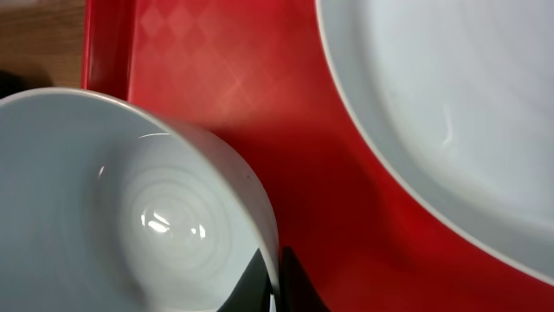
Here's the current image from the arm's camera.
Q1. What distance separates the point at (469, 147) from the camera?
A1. 9 cm

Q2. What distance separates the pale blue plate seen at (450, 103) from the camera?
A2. 9 cm

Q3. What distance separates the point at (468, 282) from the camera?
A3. 9 cm

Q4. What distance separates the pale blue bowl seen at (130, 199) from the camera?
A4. 13 cm

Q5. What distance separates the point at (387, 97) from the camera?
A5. 9 cm

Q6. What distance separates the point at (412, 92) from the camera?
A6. 9 cm

